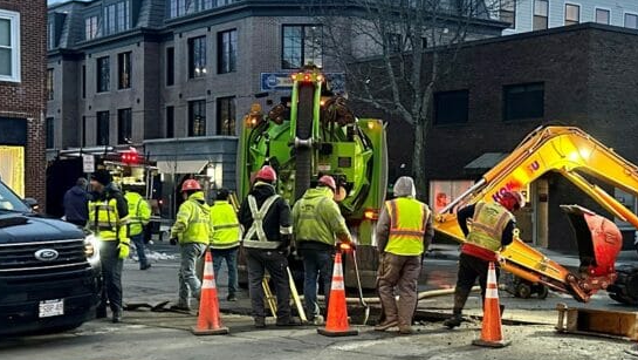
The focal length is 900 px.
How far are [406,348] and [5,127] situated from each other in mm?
17961

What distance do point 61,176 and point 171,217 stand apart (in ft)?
30.2

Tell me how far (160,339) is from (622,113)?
66.2 ft

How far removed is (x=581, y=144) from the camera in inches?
523

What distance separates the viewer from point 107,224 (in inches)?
463

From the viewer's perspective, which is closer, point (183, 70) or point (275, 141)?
point (275, 141)

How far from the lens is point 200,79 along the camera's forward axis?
147ft

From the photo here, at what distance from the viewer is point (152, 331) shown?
11043mm

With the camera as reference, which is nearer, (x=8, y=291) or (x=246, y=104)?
(x=8, y=291)

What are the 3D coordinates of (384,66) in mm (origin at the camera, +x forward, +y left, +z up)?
(31295, -2285, 3953)

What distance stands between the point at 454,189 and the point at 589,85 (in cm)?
651

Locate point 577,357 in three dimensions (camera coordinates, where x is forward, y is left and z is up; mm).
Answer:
(9246, -2702, -1848)

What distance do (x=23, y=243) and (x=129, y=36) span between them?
136ft

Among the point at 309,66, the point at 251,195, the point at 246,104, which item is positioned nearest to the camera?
the point at 251,195

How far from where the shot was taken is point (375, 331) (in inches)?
427

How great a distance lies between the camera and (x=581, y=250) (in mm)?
13888

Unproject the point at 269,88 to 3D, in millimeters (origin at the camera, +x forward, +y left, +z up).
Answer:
(15778, 850, 1589)

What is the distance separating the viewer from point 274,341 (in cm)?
1017

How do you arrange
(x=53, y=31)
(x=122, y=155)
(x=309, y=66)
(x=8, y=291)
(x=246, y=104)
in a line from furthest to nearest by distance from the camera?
(x=53, y=31), (x=246, y=104), (x=122, y=155), (x=309, y=66), (x=8, y=291)

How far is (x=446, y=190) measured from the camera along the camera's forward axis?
3125 centimetres

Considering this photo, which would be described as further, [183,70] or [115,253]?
[183,70]

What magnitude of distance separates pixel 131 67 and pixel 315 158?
37.2 meters

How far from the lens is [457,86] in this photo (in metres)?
30.7
